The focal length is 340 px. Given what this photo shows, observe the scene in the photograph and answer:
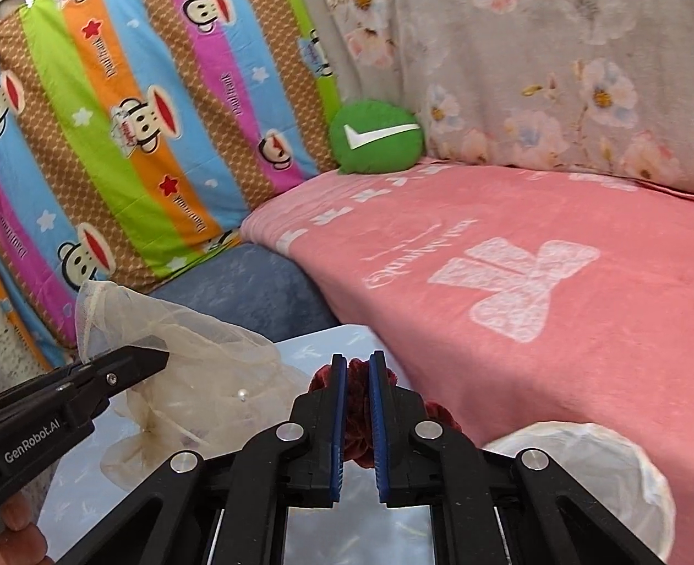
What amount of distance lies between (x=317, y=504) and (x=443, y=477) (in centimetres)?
2.9

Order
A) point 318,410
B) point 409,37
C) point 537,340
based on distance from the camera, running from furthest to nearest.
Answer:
point 409,37
point 537,340
point 318,410

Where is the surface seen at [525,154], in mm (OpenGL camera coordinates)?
(533, 386, -874)

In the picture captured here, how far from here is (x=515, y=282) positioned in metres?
0.481

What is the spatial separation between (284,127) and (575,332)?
3.593ft

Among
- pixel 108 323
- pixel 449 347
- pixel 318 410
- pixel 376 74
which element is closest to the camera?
pixel 318 410

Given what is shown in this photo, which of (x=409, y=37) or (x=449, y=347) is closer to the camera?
(x=449, y=347)

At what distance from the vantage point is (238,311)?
813 millimetres

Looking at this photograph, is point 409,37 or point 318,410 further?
point 409,37

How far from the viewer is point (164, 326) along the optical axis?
14.9 cm

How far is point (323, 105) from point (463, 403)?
1145mm

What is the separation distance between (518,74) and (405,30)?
0.417 metres

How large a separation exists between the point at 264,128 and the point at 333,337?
830 mm

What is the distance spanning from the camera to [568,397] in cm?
30.3

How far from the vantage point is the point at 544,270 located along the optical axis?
481 mm

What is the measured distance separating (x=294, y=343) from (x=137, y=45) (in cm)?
96.9

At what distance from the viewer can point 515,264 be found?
518 millimetres

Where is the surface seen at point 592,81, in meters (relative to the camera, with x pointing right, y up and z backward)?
(0.584, 0.487, -0.552)

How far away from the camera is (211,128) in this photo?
0.942 m

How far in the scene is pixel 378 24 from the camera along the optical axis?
3.022 feet

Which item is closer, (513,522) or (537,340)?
(513,522)

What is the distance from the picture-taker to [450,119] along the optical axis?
3.297 feet

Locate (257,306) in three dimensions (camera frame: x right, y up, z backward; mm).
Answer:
(-223, -60, -828)
